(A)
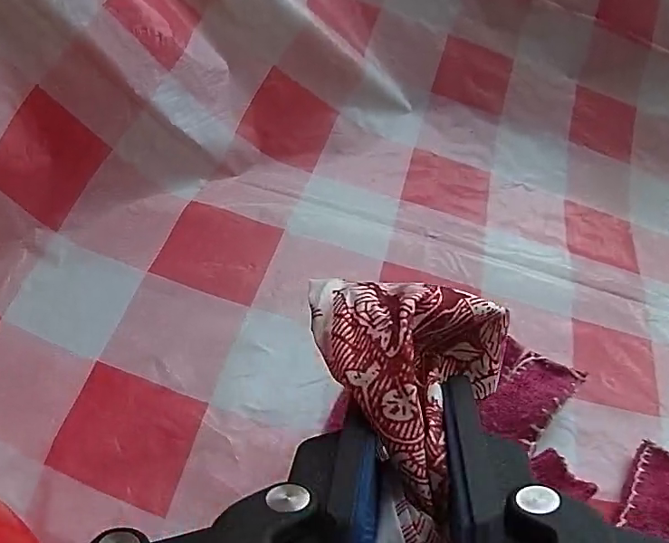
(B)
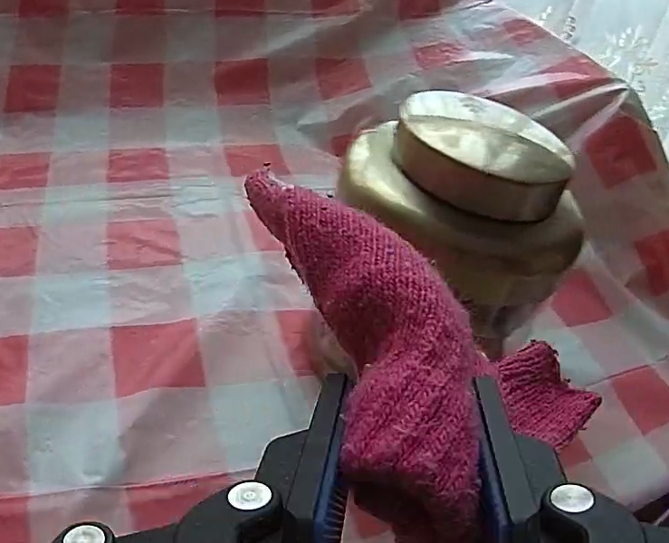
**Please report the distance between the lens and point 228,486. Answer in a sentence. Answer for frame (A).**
That's 209 mm.

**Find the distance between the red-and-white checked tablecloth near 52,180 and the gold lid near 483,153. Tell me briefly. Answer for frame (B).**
Somewhere around 370 mm.

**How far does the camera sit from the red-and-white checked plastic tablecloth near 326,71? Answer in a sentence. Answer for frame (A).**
The camera is 359 mm from the red-and-white checked plastic tablecloth near 326,71.

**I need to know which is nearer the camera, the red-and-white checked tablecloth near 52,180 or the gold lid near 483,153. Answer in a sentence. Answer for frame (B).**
The gold lid is closer.

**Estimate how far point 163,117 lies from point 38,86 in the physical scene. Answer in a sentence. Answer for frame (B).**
They're about 141 mm apart.

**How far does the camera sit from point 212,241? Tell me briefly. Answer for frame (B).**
Approximately 420 mm.

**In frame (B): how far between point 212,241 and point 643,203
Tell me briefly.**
Estimated: 368 mm.

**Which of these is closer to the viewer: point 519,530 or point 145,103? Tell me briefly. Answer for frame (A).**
Should be point 519,530.

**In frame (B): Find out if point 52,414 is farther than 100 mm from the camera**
yep

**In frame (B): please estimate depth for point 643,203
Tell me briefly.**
Close to 436 mm.

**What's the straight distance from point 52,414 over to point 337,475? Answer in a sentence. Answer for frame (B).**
That's roughly 253 mm.

